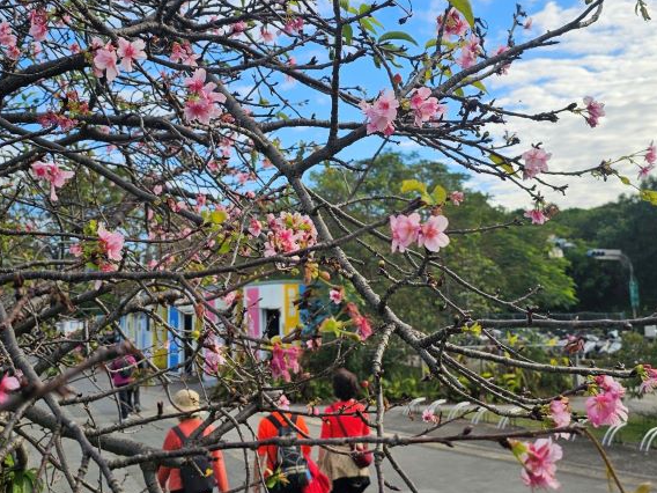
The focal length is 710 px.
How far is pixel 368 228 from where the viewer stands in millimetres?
1865

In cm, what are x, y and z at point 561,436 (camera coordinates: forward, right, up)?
(207, 66, -54)

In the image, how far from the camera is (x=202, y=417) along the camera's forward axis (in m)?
5.71

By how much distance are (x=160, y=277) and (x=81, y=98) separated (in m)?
2.13

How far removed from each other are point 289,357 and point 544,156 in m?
1.35

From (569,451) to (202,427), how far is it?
354 inches

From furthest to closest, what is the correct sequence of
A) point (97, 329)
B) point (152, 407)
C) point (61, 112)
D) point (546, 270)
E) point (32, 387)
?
1. point (546, 270)
2. point (152, 407)
3. point (61, 112)
4. point (97, 329)
5. point (32, 387)

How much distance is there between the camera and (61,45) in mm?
3510

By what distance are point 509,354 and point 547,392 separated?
11.4 meters

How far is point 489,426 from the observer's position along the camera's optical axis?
462 inches

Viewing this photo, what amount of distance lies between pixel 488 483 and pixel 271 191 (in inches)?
243

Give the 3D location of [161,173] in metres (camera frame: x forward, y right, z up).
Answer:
(3.95, -0.94, 0.41)

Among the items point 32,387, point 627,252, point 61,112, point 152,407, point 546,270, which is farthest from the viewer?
point 627,252

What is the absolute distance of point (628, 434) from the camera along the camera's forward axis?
11.2 meters

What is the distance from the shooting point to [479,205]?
21.8m

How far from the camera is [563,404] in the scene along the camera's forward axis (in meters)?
2.08

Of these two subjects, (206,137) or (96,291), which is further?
(206,137)

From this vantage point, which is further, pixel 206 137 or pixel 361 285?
pixel 206 137

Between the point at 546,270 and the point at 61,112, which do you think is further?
the point at 546,270

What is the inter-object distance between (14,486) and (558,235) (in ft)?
92.9

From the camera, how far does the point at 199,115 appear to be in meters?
2.83

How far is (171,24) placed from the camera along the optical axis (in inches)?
131

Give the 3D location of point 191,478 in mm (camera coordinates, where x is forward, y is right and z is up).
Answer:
(4929, -964, -1627)
